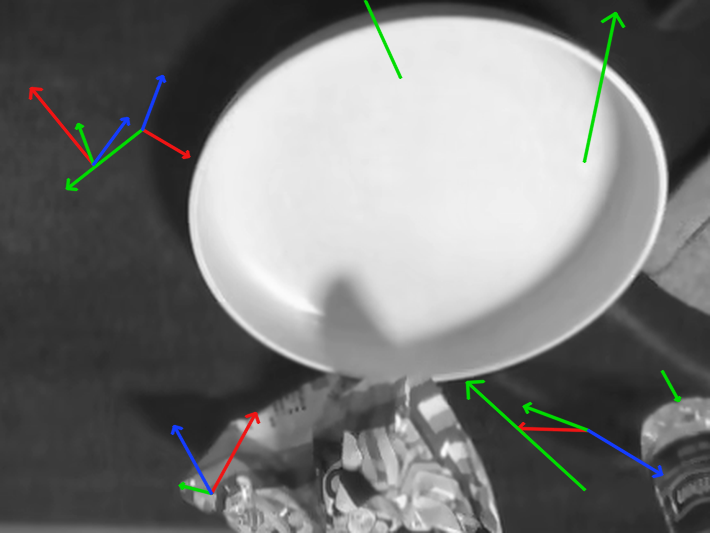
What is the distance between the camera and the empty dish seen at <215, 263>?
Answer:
45.9 cm
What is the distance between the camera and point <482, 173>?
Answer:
46.2 cm
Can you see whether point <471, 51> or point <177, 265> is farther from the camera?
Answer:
point <177, 265>
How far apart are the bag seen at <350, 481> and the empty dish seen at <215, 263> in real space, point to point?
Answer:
13.3 cm
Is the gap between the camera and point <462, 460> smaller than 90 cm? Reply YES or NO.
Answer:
YES
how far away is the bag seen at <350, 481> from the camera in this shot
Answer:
50.4 cm
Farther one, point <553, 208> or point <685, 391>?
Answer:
point <685, 391>
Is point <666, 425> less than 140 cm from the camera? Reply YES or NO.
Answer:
YES
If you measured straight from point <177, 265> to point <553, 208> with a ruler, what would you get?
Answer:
18.6 cm
